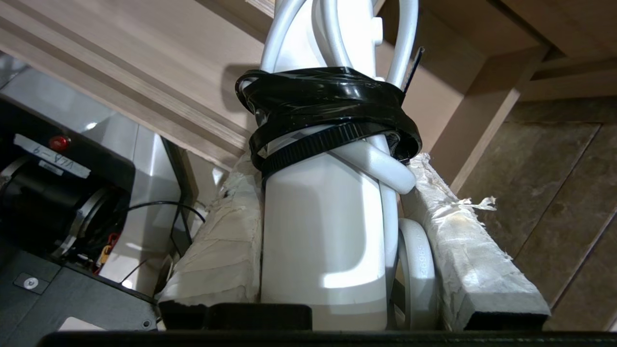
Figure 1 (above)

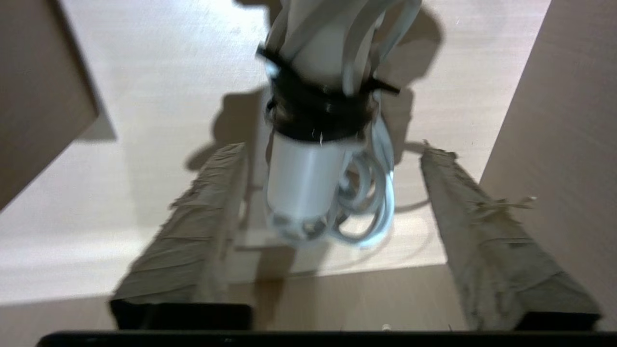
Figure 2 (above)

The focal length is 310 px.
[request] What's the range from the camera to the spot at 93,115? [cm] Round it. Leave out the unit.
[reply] 18
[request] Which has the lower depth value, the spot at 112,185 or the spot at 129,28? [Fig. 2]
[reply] spot at 129,28
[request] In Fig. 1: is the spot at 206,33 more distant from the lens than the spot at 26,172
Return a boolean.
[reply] False
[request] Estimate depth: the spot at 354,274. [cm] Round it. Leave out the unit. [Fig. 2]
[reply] 29
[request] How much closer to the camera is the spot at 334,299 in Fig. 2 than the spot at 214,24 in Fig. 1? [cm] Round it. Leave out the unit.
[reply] 23
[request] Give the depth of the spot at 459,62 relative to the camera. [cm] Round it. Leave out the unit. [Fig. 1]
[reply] 57
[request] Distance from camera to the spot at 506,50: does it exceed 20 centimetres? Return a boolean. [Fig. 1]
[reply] True
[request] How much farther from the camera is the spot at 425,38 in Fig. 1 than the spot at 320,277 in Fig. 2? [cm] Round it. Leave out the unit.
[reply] 26
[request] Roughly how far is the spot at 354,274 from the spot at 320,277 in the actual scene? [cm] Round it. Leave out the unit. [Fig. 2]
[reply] 3
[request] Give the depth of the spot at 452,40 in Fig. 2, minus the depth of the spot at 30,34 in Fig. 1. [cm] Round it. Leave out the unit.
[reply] -27
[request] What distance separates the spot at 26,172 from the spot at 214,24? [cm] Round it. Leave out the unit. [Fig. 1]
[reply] 47
